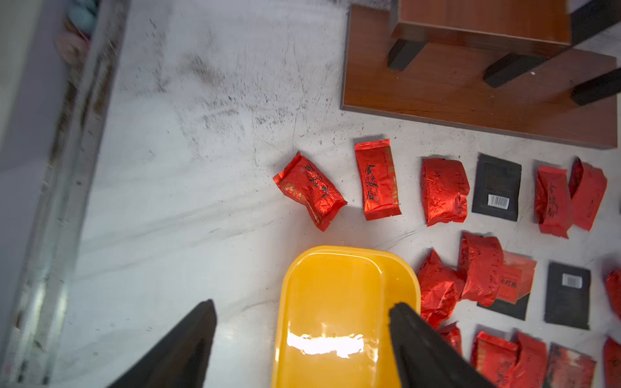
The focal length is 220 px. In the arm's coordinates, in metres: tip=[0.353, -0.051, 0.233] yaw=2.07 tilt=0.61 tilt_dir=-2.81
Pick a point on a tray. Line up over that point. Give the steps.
Tray: pixel (335, 285)
Spot straight below the gripper: (288, 250)
Error right in the image ≈ 0.067 m
Error up in the image ≈ -0.048 m
Image right, in the arm's axes = (cos(yaw), sin(yaw)) = (cos(2.07), sin(2.07)) = (-0.479, 0.878)
Image up, in the arm's axes = (-sin(yaw), cos(yaw)) = (-0.878, -0.479)
Move = error right × image right + error up × image up = 0.067 × (-0.479, 0.878) + (-0.048) × (-0.878, -0.479) = (0.010, 0.082) m
New position = tip + move = (0.353, -0.051) + (0.010, 0.082) = (0.363, 0.031) m
Length of the move = √(0.010² + 0.082²) = 0.083 m
Lined up before the move (within 0.02 m)? 0.083 ≥ 0.02, so no
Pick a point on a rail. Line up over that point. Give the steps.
Rail: pixel (60, 201)
Spot straight below the gripper: (288, 250)
Error right in the image ≈ -0.309 m
Error up in the image ≈ 0.065 m
Image right, in the arm's axes = (cos(yaw), sin(yaw)) = (cos(2.07), sin(2.07)) = (-0.479, 0.878)
Image up, in the arm's axes = (-sin(yaw), cos(yaw)) = (-0.878, -0.479)
Move = error right × image right + error up × image up = -0.309 × (-0.479, 0.878) + 0.065 × (-0.878, -0.479) = (0.091, -0.302) m
New position = tip + move = (0.353, -0.051) + (0.091, -0.302) = (0.444, -0.353) m
Length of the move = √(0.091² + (-0.302)²) = 0.315 m
Lined up before the move (within 0.02 m)? 0.315 ≥ 0.02, so no
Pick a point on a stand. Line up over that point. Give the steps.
Stand: pixel (471, 100)
Spot straight below the gripper: (288, 250)
Error right in the image ≈ 0.281 m
Error up in the image ≈ 0.209 m
Image right, in the arm's axes = (cos(yaw), sin(yaw)) = (cos(2.07), sin(2.07)) = (-0.479, 0.878)
Image up, in the arm's axes = (-sin(yaw), cos(yaw)) = (-0.878, -0.479)
Move = error right × image right + error up × image up = 0.281 × (-0.479, 0.878) + 0.209 × (-0.878, -0.479) = (-0.318, 0.147) m
New position = tip + move = (0.353, -0.051) + (-0.318, 0.147) = (0.035, 0.096) m
Length of the move = √((-0.318)² + 0.147²) = 0.350 m
Lined up before the move (within 0.02 m)? 0.350 ≥ 0.02, so no
